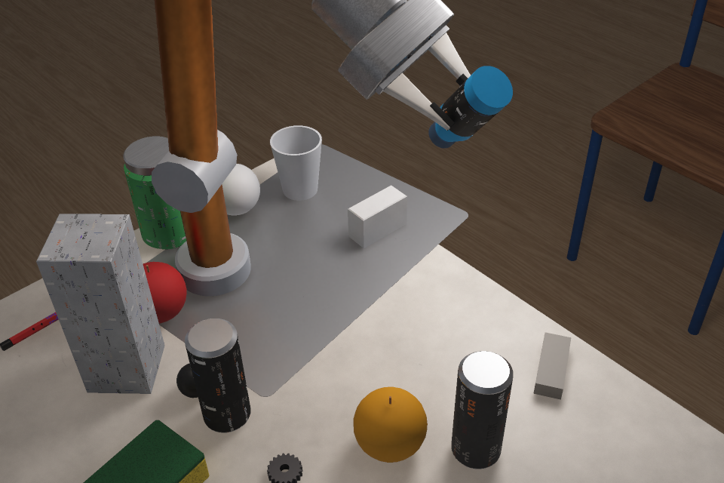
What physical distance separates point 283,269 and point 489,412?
0.399 m

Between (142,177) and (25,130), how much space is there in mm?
2031

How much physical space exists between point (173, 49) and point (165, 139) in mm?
256

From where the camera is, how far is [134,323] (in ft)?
2.891

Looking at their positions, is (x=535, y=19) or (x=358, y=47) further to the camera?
(x=535, y=19)

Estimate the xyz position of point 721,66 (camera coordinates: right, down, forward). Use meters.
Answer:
(1.347, -0.657, 3.079)

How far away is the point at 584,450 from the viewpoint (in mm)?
878

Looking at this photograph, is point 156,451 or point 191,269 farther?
point 191,269

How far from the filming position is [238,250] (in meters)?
1.073

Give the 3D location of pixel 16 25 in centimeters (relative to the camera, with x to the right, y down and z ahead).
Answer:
(-144.3, -90.4, 343.7)

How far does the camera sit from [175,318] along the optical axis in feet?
3.387

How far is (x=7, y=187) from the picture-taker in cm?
260.7

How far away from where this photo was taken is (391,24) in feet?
2.543

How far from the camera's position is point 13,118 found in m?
2.904

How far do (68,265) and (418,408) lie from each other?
1.247ft

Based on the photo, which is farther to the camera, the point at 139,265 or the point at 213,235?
the point at 213,235

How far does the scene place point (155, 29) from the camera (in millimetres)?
3383
